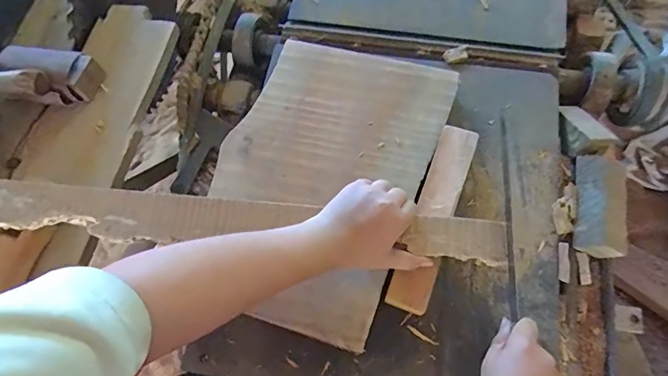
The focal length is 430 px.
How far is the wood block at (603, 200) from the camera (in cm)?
50.3
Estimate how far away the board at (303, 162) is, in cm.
52.0
